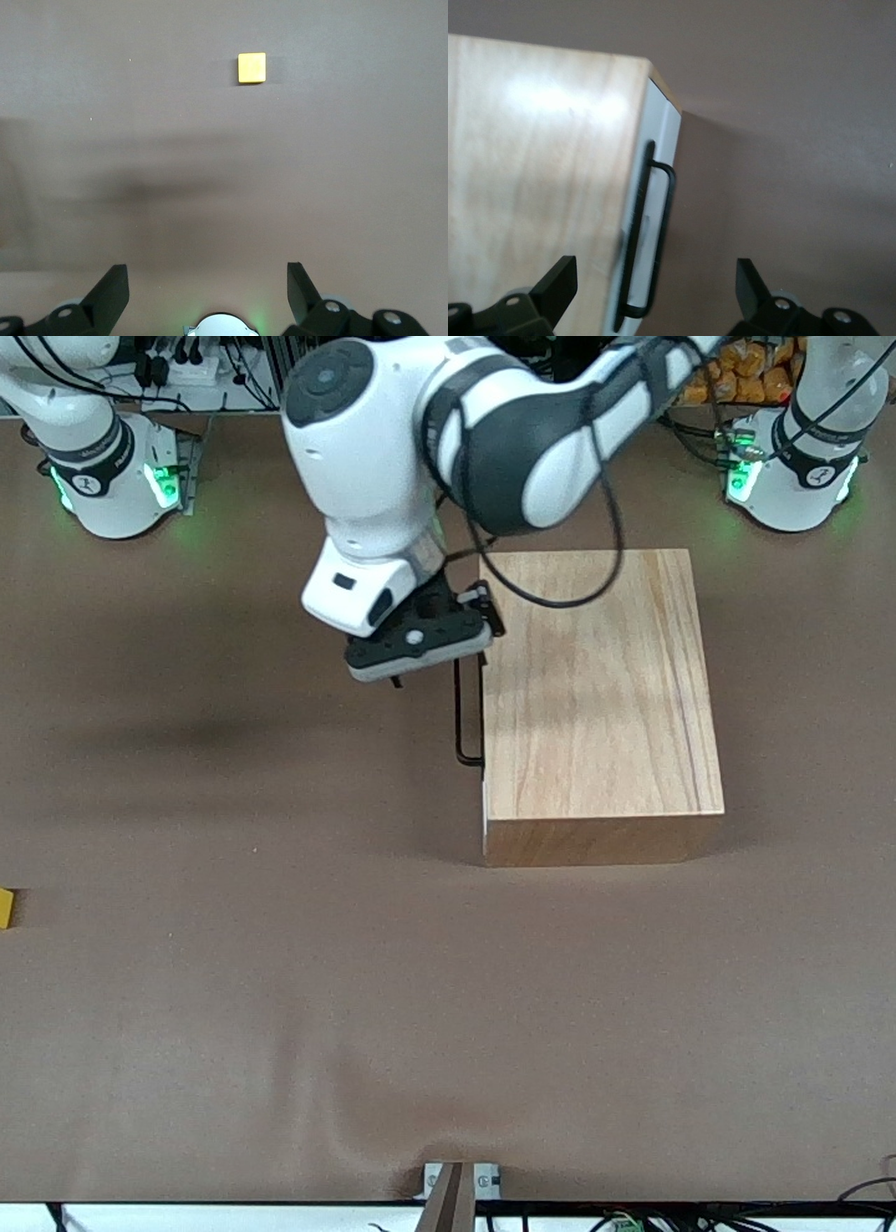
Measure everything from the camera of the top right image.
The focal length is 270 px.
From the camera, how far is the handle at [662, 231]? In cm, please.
27.5 cm

